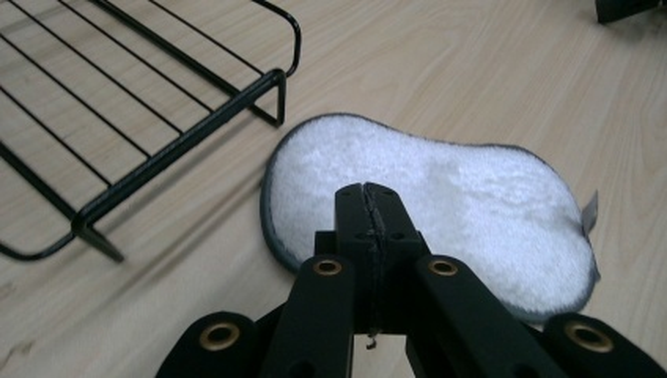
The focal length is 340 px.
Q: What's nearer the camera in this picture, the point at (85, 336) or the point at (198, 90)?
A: The point at (85, 336)
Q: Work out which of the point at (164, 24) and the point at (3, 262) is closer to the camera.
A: The point at (3, 262)
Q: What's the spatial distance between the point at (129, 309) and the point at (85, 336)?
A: 0.7 inches
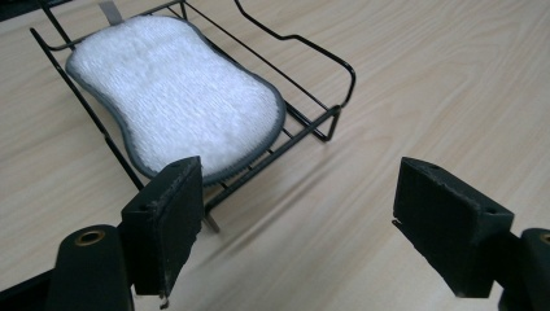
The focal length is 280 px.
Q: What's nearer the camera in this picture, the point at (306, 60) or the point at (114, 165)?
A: The point at (114, 165)
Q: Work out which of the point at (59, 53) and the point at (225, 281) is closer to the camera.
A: The point at (225, 281)
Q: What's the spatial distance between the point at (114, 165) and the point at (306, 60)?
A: 7.5 inches
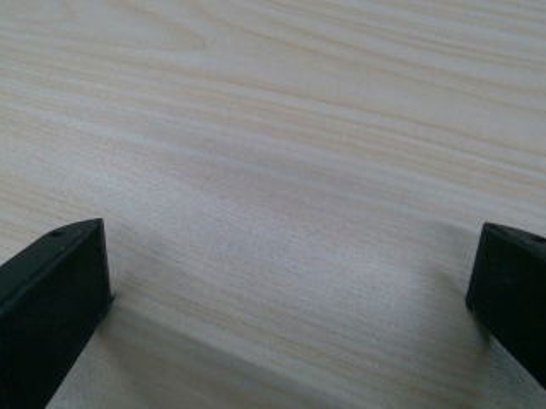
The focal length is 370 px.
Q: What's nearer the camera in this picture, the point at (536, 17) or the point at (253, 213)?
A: The point at (253, 213)
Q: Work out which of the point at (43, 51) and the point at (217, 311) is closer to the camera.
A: The point at (217, 311)
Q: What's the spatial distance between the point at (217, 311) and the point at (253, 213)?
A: 1.2 inches
